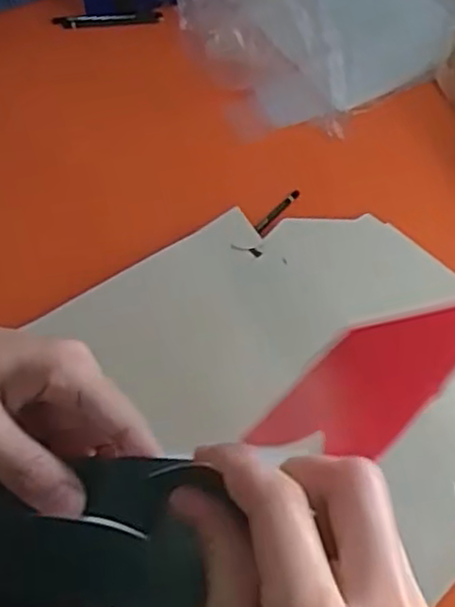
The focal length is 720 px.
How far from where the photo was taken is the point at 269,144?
845 millimetres

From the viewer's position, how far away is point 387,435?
0.875ft

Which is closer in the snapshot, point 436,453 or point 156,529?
point 156,529

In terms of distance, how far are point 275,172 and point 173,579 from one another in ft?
2.083

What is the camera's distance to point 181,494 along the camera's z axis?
0.853 feet

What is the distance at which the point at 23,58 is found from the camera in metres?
0.900

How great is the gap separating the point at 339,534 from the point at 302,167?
660 millimetres

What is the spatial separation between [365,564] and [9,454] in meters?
0.140

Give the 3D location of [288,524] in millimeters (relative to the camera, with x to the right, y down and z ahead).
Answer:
(17, 62, 215)

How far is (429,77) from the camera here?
2.794 ft

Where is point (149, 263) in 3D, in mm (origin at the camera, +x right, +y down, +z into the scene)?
(-76, -41, 708)

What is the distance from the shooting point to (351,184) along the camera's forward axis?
0.830 meters

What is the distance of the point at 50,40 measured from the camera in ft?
2.941

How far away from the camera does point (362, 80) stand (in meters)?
0.874

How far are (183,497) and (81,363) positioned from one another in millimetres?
70

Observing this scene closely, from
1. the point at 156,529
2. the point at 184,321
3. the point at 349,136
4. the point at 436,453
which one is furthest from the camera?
the point at 349,136

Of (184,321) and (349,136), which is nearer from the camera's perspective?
(184,321)

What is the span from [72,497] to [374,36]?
760mm

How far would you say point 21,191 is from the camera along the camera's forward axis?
952 millimetres

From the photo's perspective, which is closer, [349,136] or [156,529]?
[156,529]

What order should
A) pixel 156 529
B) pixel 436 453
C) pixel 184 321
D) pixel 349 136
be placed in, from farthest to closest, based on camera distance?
1. pixel 349 136
2. pixel 184 321
3. pixel 436 453
4. pixel 156 529

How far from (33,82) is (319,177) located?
1.293ft

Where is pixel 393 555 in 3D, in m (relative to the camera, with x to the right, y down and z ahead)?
(0.048, 0.071, 0.218)
